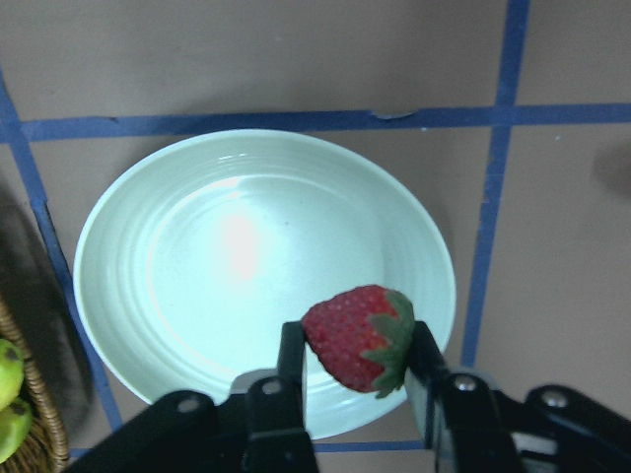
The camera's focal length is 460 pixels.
the point at (263, 455) vs the point at (556, 282), which is further away
Answer:
I think the point at (556, 282).
the point at (110, 17) vs the point at (487, 237), which is further away
Answer:
I think the point at (487, 237).
the point at (46, 260) vs the point at (320, 56), which is further away
Answer:
I think the point at (46, 260).
Can you measure the point at (487, 237) to the point at (263, 455)?
Answer:
Just about 0.203 metres.
Can you measure the point at (320, 56) to the point at (46, 260)?
Answer:
Approximately 0.184 metres.
Determine the distance from the point at (556, 282) to the point at (436, 158).
Answer:
Best guess: 0.109 metres.
